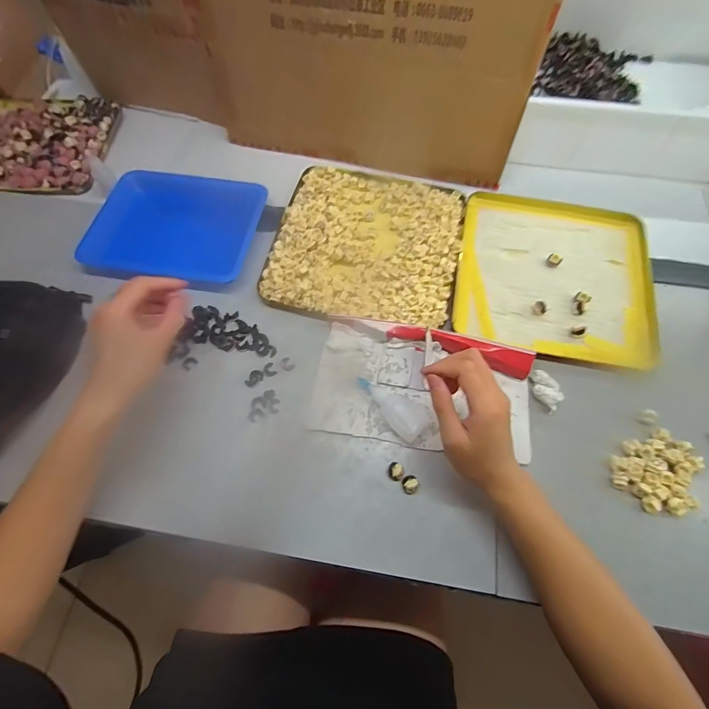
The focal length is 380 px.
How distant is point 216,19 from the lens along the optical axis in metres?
0.469

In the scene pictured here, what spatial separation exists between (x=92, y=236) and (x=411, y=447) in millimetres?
486

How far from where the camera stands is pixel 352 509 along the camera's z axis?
38.8 cm

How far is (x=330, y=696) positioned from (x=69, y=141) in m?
0.889

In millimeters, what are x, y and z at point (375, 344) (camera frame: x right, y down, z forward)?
(24, -12, 446)

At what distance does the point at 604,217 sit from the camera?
518 mm

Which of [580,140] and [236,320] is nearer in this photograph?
[236,320]

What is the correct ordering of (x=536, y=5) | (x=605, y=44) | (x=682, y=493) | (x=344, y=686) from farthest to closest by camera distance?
1. (x=605, y=44)
2. (x=344, y=686)
3. (x=536, y=5)
4. (x=682, y=493)

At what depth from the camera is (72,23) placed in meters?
0.548

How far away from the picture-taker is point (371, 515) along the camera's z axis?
385 mm

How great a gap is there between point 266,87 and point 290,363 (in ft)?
1.284

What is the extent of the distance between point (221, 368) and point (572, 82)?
731mm

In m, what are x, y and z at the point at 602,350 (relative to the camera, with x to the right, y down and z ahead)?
(0.293, -0.004, 0.447)

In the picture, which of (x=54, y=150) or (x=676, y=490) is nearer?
(x=676, y=490)

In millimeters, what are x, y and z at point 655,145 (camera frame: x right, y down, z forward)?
(409, -285, 515)

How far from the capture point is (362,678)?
0.510m

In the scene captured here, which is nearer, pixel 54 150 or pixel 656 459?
pixel 656 459

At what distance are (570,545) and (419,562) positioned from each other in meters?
0.135

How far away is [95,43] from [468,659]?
1.174 meters

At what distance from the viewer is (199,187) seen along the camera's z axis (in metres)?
0.574

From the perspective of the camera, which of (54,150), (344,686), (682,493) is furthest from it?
(54,150)

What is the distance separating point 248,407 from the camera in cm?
42.1

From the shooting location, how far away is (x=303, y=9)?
451 mm
